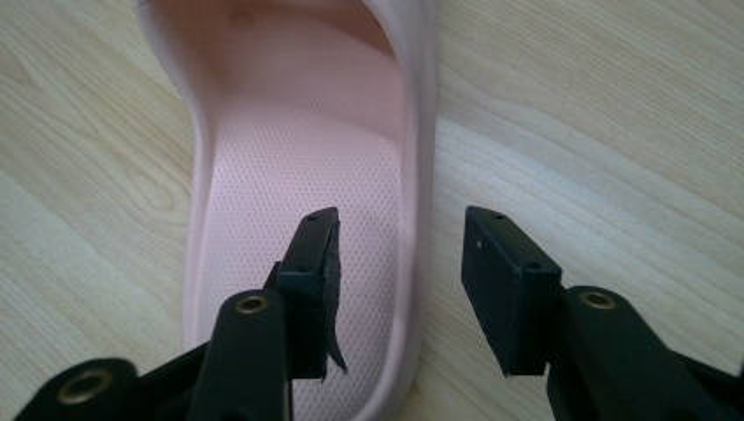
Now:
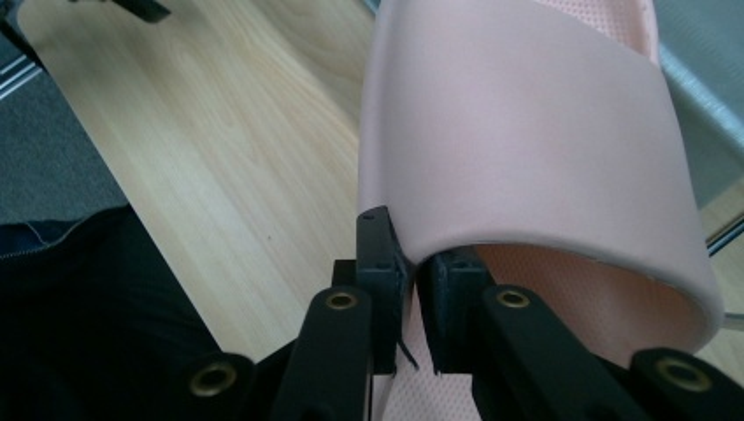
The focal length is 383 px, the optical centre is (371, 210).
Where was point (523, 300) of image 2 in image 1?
on the gripper
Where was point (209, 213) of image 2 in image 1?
out of view
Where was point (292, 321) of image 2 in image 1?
out of view
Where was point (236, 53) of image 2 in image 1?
out of view
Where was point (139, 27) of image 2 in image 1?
out of view
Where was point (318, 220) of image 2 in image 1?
out of view
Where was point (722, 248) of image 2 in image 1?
out of view
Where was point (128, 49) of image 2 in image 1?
out of view
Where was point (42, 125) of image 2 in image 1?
out of view
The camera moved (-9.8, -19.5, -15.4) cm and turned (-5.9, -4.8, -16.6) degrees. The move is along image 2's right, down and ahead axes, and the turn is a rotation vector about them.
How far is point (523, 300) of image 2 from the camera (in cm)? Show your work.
Same point in image 1: it moves with the camera, so can't triangulate
Estimated depth ≈ 6.8 cm
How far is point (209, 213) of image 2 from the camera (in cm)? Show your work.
Same point in image 1: out of view, so can't triangulate
Estimated depth ≈ 36.7 cm
